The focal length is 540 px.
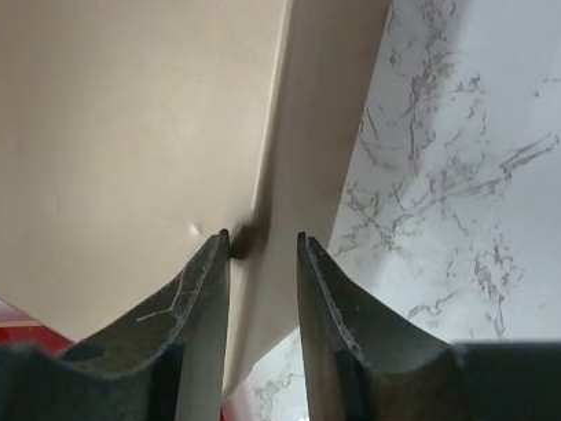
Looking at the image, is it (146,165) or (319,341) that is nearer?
(319,341)

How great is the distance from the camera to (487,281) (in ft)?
0.602

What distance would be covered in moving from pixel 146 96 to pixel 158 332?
9.2cm

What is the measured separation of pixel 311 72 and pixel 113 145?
0.219 ft

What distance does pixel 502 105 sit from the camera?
169 millimetres

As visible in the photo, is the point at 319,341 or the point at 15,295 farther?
the point at 15,295

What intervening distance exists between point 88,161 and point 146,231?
0.102 feet

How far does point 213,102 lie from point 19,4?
8.4 cm

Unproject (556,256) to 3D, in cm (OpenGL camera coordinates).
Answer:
(8.7, -1.4, -17.1)

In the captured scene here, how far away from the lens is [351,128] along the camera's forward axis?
0.187m

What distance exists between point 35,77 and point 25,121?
0.017 metres

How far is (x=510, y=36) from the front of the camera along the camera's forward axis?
163 millimetres

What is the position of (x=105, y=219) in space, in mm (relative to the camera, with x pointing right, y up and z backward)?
(-58, -3, -176)

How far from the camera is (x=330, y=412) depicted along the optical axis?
0.077 m

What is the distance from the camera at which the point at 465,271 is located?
186 mm

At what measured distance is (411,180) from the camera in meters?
0.189

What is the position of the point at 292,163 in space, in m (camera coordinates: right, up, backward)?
(0.003, 0.014, -0.155)

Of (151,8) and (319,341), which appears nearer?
(319,341)

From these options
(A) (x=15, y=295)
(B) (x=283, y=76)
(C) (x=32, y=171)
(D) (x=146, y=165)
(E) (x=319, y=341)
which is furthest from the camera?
(A) (x=15, y=295)

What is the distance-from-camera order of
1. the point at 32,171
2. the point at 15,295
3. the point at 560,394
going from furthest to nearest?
the point at 15,295, the point at 32,171, the point at 560,394

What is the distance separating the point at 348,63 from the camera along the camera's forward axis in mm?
167

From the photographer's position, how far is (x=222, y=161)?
0.150 meters
